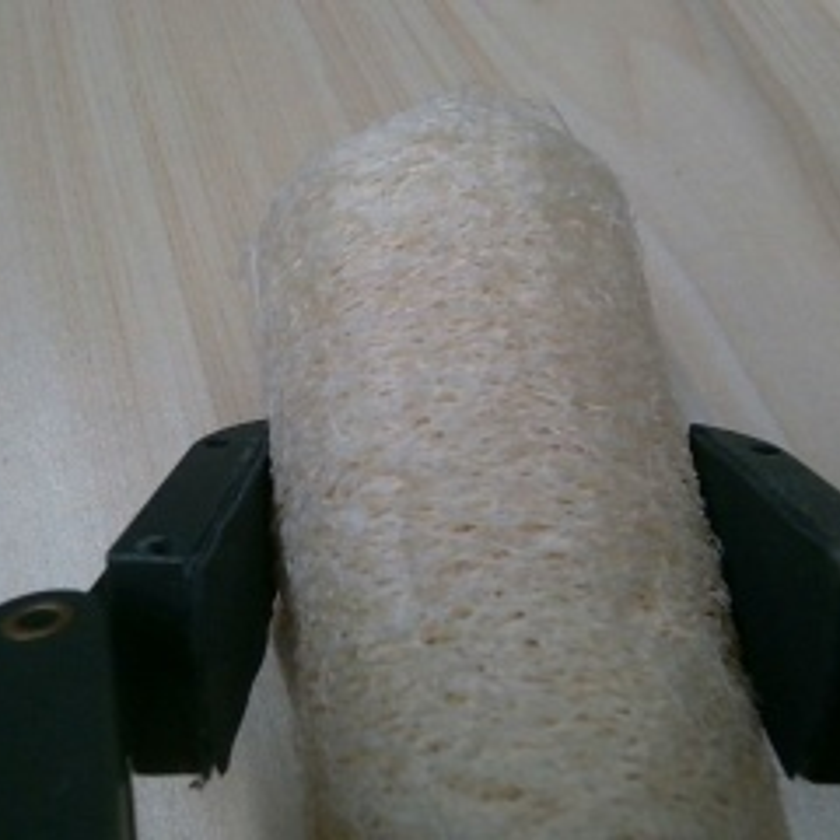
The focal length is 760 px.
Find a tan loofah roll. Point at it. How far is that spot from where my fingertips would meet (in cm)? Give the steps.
Where the fingertips would meet: at (465, 464), depth ≈ 11.2 cm
Tan loofah roll: at (523, 701), depth ≈ 6.2 cm
Ahead = object depth - fingertip depth = 6.2 - 11.2 = -5.0 cm
Right of the fingertips ≈ 0.1 cm
Down from the fingertips ≈ 1.6 cm
Distance = √(ahead² + right² + down²) = √((-5.0)² + 0.1² + 1.6²) = 5.3 cm
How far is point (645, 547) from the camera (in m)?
0.07
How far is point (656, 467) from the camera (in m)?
0.08
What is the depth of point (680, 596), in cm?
7.0
